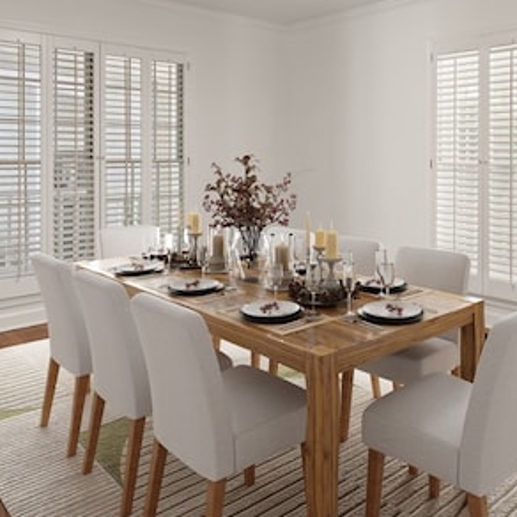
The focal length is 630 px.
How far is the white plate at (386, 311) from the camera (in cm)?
239.6
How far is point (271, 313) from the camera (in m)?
2.416
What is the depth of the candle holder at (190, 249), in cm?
338.9
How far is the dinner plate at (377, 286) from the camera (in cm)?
283.4
